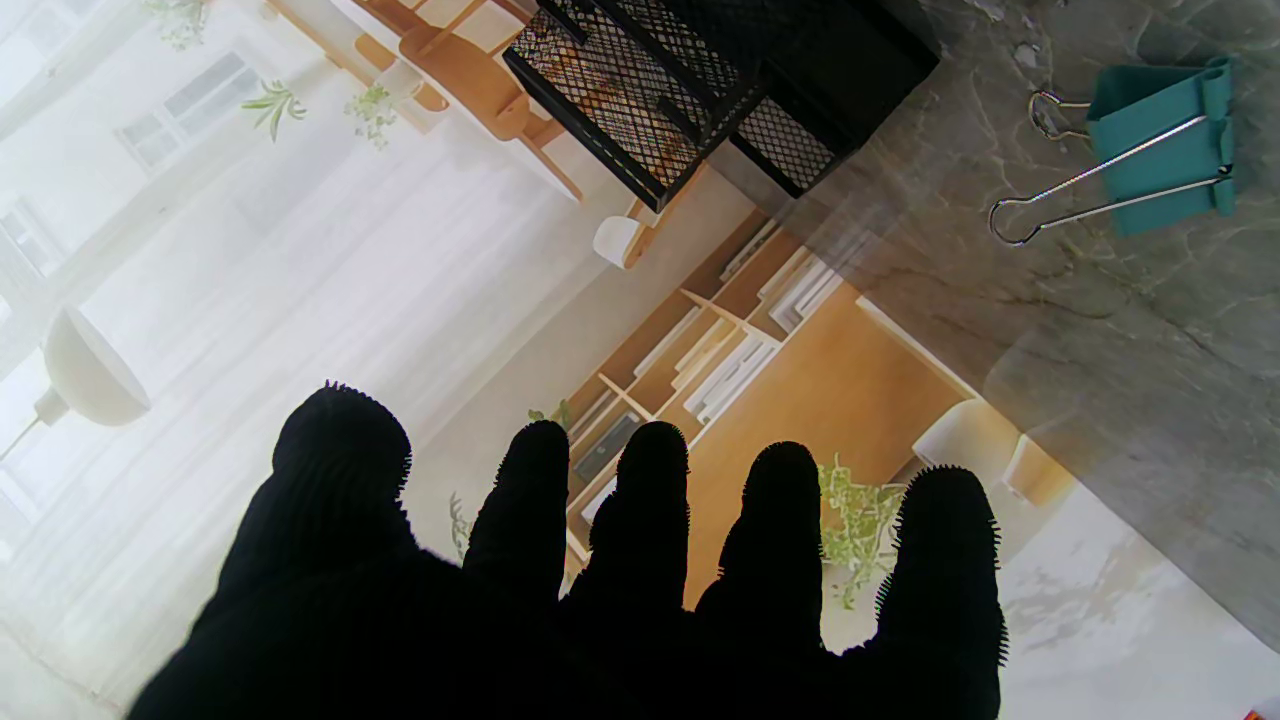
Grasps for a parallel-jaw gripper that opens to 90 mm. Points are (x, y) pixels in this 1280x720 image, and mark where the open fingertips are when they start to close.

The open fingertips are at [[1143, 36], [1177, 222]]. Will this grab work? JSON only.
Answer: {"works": true}

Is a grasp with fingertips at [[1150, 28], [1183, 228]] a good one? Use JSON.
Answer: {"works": true}

